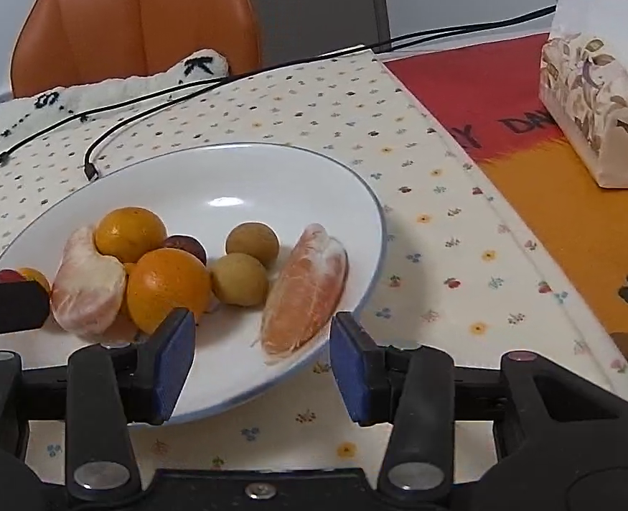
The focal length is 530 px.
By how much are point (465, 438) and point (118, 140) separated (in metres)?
0.407

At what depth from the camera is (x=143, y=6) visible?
81.7cm

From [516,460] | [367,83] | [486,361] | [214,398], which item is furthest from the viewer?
[367,83]

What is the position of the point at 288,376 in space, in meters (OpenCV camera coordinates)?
(-0.008, 0.041, 0.181)

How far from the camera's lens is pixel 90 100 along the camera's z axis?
2.537 feet

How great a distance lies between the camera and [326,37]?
1.721 m

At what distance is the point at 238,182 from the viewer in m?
0.315

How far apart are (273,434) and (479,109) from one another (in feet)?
1.018

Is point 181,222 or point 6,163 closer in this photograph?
point 181,222

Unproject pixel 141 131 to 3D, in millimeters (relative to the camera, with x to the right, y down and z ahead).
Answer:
(-158, -113, 468)

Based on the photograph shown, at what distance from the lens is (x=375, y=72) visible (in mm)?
484

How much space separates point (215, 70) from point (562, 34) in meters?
0.523

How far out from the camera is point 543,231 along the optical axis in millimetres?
278

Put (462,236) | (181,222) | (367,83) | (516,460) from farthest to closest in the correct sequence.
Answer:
(367,83) → (181,222) → (462,236) → (516,460)

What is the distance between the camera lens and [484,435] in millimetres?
176

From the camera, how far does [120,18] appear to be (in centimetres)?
82.1

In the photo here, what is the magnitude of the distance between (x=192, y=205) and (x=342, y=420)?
0.558 feet

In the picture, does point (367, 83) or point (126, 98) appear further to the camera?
point (126, 98)

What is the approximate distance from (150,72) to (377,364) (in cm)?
87.8

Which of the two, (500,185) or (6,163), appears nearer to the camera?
(500,185)

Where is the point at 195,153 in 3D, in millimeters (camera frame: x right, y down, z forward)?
(-73, -63, 324)

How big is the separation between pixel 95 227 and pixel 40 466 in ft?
0.452

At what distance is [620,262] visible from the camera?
0.249m
